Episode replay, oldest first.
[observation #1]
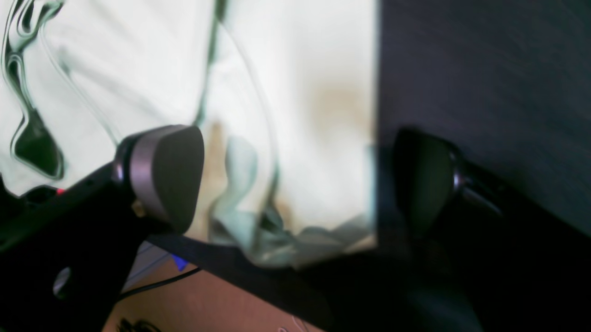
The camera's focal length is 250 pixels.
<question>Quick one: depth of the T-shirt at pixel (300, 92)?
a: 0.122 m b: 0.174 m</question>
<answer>a: 0.122 m</answer>
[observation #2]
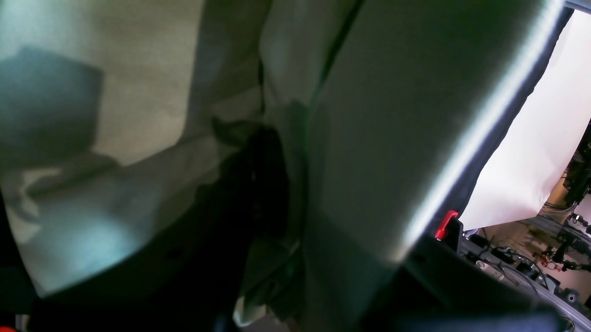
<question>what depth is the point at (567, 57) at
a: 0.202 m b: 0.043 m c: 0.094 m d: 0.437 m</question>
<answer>d: 0.437 m</answer>
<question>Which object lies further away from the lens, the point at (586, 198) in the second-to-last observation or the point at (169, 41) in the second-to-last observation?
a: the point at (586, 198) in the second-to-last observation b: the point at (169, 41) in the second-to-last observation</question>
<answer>b: the point at (169, 41) in the second-to-last observation</answer>
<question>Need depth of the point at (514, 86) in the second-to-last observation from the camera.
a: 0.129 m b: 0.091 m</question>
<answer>b: 0.091 m</answer>
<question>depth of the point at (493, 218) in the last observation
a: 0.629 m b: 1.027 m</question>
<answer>a: 0.629 m</answer>
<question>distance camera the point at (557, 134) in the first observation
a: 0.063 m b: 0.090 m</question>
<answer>b: 0.090 m</answer>
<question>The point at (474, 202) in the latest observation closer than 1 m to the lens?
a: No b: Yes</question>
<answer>b: Yes</answer>
